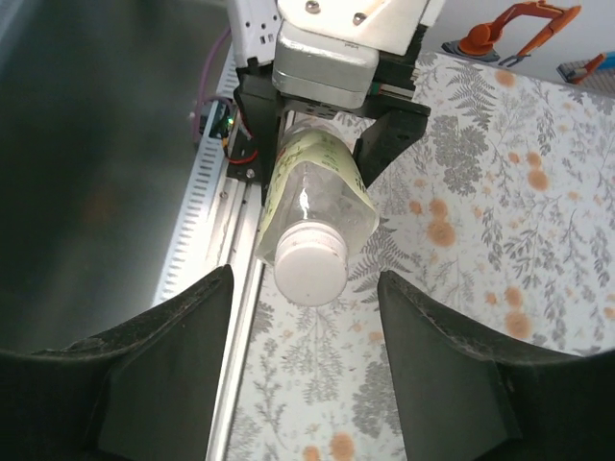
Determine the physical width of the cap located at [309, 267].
Around 2.8 cm, I'd say.
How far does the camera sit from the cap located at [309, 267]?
That's 14.9 cm.
